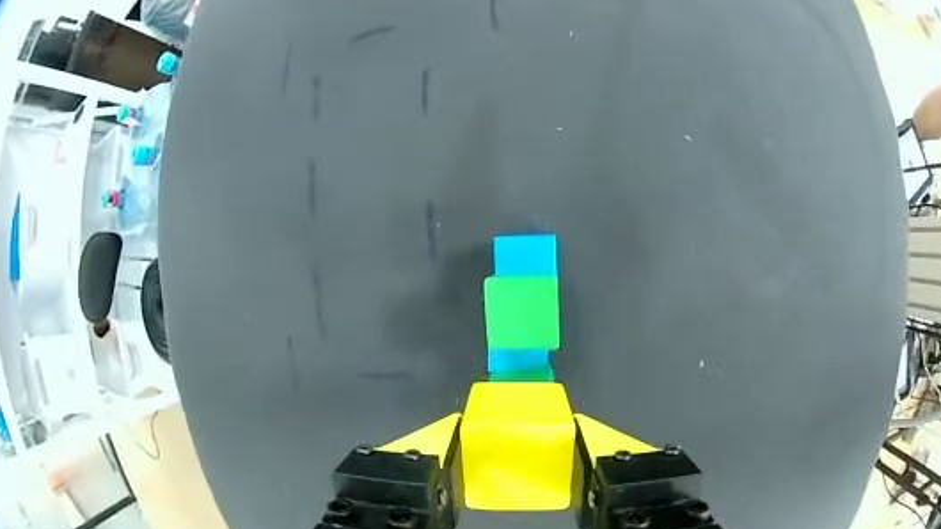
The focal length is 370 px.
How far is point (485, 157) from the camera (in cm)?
20.7
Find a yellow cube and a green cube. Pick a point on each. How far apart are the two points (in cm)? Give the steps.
Yellow cube: at (517, 428), depth: about 9.4 cm
Green cube: at (521, 304), depth: about 15.0 cm
Gap across the image: about 2.9 cm
Depth gap = 15.0 - 9.4 = 5.6 cm
Distance = sqrt(gap across the image^2 + depth gap^2) = sqrt(2.9^2 + 5.6^2) = 6.3 cm
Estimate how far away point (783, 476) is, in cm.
20.3
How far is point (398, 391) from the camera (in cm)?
22.2
